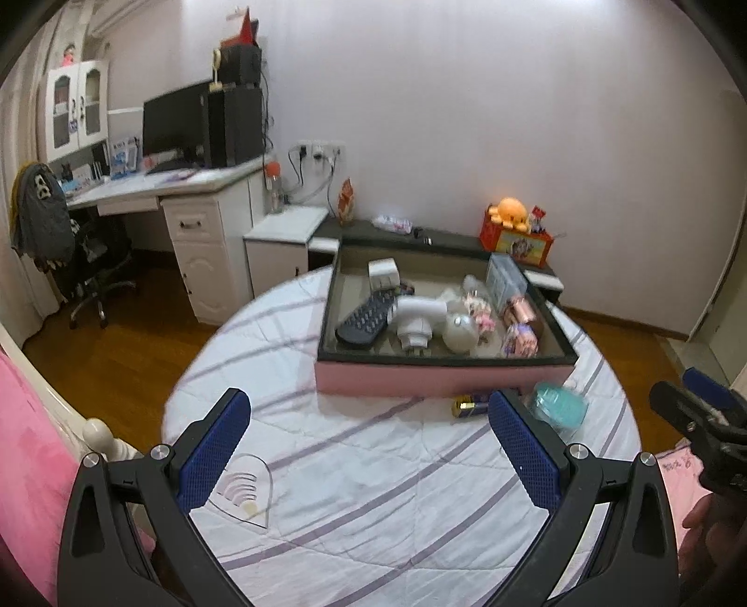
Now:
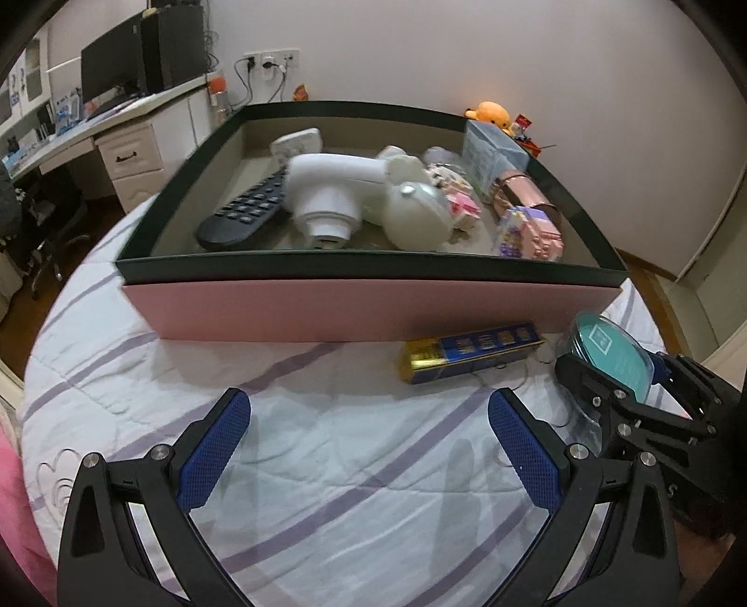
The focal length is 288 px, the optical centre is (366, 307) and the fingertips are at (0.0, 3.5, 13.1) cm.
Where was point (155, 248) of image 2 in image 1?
[324, 344]
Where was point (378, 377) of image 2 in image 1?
[442, 414]
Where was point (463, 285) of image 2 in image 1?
[483, 371]
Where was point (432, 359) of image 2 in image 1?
[468, 404]
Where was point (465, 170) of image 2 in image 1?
[488, 292]
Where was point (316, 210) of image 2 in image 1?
[411, 331]
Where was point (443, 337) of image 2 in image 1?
[473, 394]
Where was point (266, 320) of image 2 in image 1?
[392, 385]
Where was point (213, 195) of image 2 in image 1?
[337, 307]
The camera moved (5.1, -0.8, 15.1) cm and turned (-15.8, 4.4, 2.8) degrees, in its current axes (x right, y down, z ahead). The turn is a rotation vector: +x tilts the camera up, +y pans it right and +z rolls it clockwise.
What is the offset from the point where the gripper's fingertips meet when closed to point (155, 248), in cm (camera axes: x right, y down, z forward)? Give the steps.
In image 1: (324, 344)
Lens distortion: too large to triangulate
Depth ~ 12.0 cm
Right of the camera ~ -11.2 cm
Down from the camera ~ -3.1 cm
Offset = (right, down, depth) - fingertips = (-11.2, -3.1, 12.0) - (0.0, 3.5, 13.1) = (-11.2, -6.6, -1.1) cm
Is that point where the fingertips would close? no
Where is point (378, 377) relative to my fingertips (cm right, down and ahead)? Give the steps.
In image 1: (442, 414)
Lens distortion: too large to triangulate
Depth ~ 13.6 cm
Right of the camera = (x - centre x) * depth / focal length = (378 - 366) * 13.6 / 288 = 0.6 cm
Down from the camera = (y - centre y) * depth / focal length = (377 - 307) * 13.6 / 288 = 3.3 cm
Offset = (right, down, depth) - fingertips = (0.6, 3.3, 13.6) - (0.0, 3.5, 13.1) = (0.6, -0.2, 0.5) cm
Is that point where the fingertips would close? maybe
